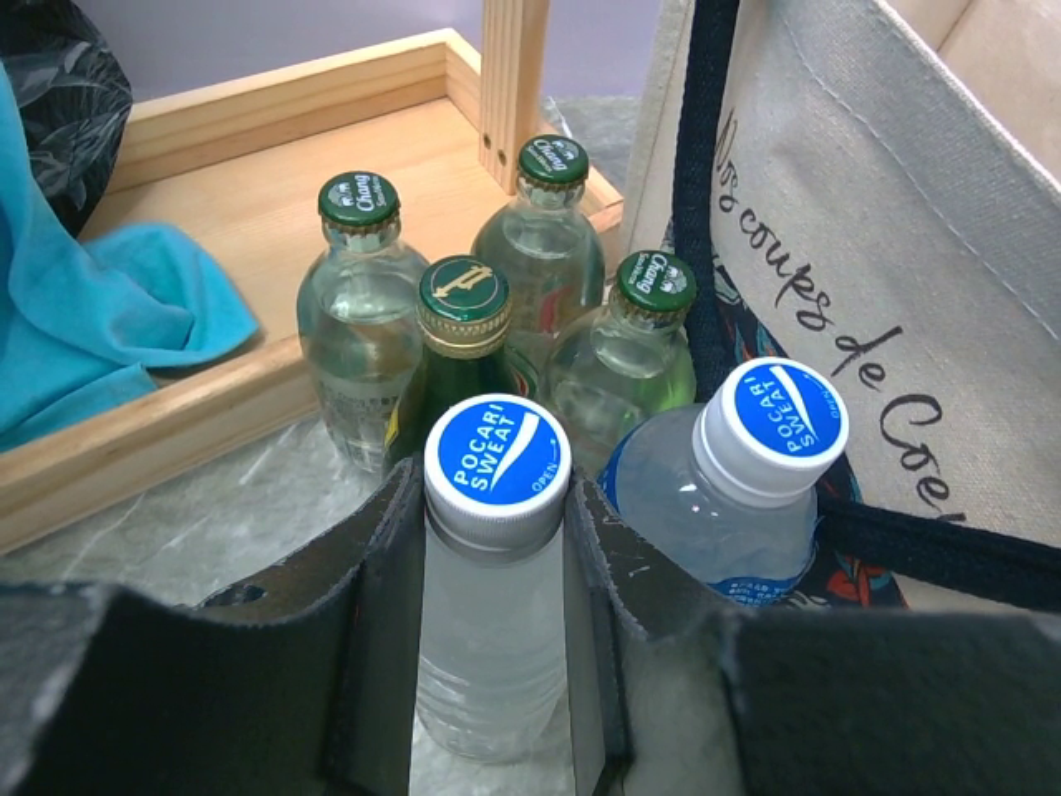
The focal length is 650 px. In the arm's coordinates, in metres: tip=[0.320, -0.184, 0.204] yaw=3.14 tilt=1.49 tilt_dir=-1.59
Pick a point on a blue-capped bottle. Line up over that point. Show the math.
Blue-capped bottle: pixel (726, 506)
Where the gripper would land: (502, 479)
Error right in the image ≈ 0.056 m
Error up in the image ≈ -0.001 m
Image right, in the arm's axes = (cos(yaw), sin(yaw)) = (cos(3.14), sin(3.14)) = (-1.000, 0.002)
Image up, in the arm's axes = (-sin(yaw), cos(yaw)) = (-0.002, -1.000)
Move = error right × image right + error up × image up = 0.056 × (-1.000, 0.002) + (-0.001) × (-0.002, -1.000) = (-0.056, 0.001) m
Goal = tip + move = (0.320, -0.184) + (-0.056, 0.001) = (0.264, -0.183) m
Distance to move = √((-0.056)² + 0.001²) = 0.056 m
Lined up to begin with (within 0.02 m)? 0.056 ≥ 0.02, so no
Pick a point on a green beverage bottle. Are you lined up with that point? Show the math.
Green beverage bottle: pixel (620, 364)
Where the gripper would land: (502, 479)
Error right in the image ≈ 0.046 m
Error up in the image ≈ 0.076 m
Image right, in the arm's axes = (cos(yaw), sin(yaw)) = (cos(3.14), sin(3.14)) = (-1.000, 0.002)
Image up, in the arm's axes = (-sin(yaw), cos(yaw)) = (-0.002, -1.000)
Move = error right × image right + error up × image up = 0.046 × (-1.000, 0.002) + 0.076 × (-0.002, -1.000) = (-0.046, -0.076) m
Goal = tip + move = (0.320, -0.184) + (-0.046, -0.076) = (0.274, -0.260) m
Distance to move = √((-0.046)² + (-0.076)²) = 0.089 m
Lined up (within 0.02 m)? 0.089 ≥ 0.02, so no
